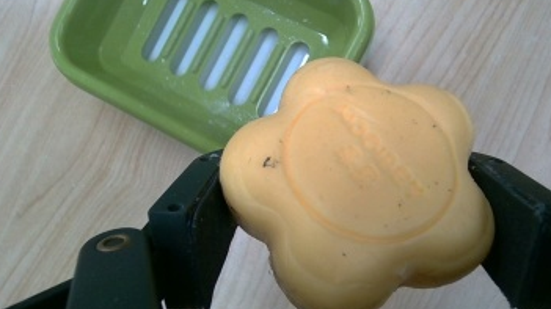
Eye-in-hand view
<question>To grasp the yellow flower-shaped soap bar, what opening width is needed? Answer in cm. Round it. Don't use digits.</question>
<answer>Five centimetres.</answer>
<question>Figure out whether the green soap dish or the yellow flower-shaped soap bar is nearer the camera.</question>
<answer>The yellow flower-shaped soap bar.</answer>
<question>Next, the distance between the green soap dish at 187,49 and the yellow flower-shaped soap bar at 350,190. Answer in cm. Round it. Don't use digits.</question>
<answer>Fourteen centimetres.</answer>
